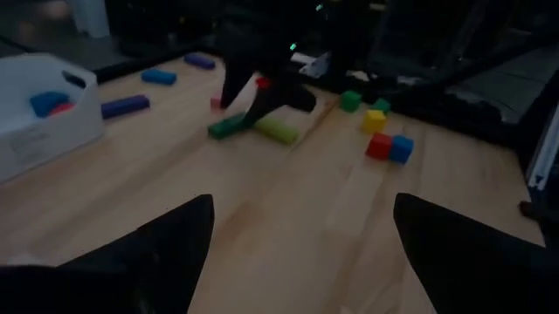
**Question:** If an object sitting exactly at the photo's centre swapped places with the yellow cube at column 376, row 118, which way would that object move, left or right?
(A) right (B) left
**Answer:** (A) right

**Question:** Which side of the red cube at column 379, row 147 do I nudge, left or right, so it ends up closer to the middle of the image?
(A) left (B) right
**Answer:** (B) right

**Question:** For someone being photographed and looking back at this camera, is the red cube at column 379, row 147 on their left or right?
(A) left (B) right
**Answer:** (A) left

